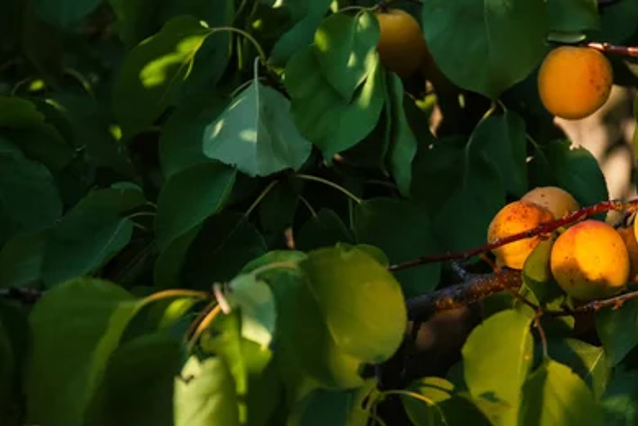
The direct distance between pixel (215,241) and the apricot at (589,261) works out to 244 mm.
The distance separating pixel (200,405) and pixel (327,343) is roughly 73 mm.
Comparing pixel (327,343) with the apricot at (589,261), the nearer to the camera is pixel (327,343).
